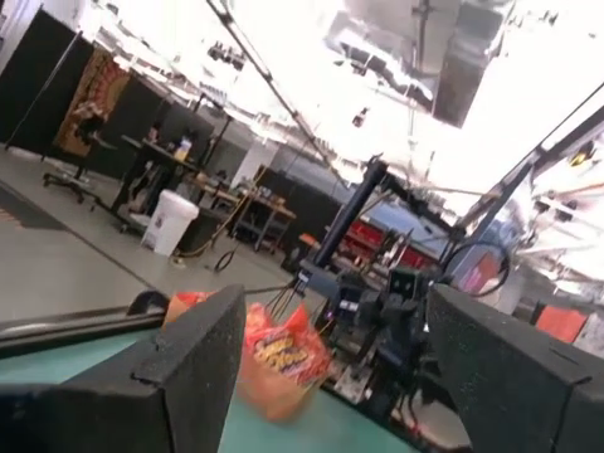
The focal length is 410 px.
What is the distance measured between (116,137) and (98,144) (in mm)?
226

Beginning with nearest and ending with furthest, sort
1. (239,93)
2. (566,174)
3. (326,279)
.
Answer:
(326,279)
(566,174)
(239,93)

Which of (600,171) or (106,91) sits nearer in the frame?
(600,171)

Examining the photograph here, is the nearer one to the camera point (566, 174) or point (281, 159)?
point (566, 174)

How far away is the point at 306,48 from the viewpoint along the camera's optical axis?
4353mm

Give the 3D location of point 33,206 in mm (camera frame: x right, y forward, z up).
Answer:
(-2268, 3406, 164)

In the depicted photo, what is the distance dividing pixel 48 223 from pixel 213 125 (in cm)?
250.0

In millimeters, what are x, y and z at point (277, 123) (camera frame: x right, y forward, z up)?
(-315, 5240, 1312)

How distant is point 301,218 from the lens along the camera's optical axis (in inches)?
205.61

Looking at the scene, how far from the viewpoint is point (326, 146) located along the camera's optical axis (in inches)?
205.36

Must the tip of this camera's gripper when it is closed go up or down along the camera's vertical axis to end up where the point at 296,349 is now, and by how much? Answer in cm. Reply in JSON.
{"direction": "down", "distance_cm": 15.4}

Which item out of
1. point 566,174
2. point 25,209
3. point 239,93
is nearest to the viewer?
point 25,209

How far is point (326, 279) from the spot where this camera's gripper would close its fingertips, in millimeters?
1059

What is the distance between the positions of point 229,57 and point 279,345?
16.923ft

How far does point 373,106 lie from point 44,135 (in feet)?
12.470

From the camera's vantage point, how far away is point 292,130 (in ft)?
17.189

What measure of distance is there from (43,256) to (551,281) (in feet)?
16.117

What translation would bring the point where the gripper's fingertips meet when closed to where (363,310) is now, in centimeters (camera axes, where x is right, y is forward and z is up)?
(7.7, 47.3, -10.0)

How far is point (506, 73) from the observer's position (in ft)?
11.153

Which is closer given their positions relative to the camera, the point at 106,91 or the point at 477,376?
the point at 477,376

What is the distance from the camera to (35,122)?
14.950ft

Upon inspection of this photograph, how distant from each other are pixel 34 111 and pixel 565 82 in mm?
5205

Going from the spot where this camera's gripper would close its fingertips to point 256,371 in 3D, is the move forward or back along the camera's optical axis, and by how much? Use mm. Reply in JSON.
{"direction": "forward", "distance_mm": 451}

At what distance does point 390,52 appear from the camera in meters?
3.880

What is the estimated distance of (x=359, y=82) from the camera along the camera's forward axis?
4.411m

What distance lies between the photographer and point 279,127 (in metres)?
5.242

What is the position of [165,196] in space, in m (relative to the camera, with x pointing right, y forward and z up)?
(-1.267, 3.776, 0.273)
